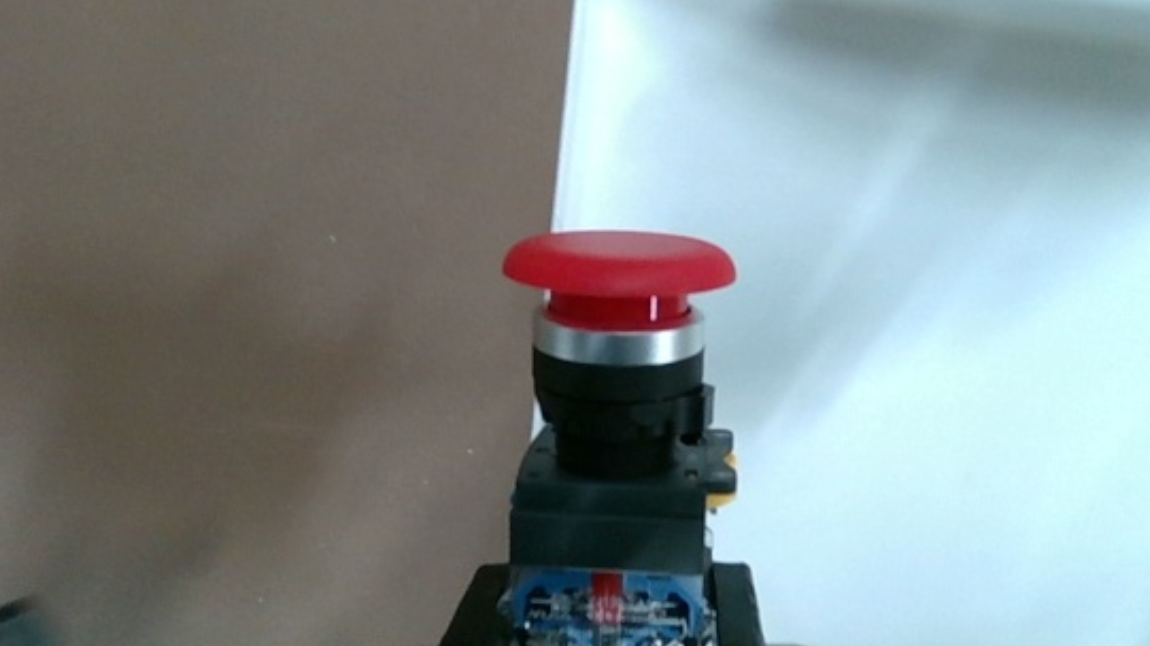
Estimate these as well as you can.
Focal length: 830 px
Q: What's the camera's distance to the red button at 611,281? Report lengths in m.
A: 0.132 m
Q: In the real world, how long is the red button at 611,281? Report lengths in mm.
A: 37 mm
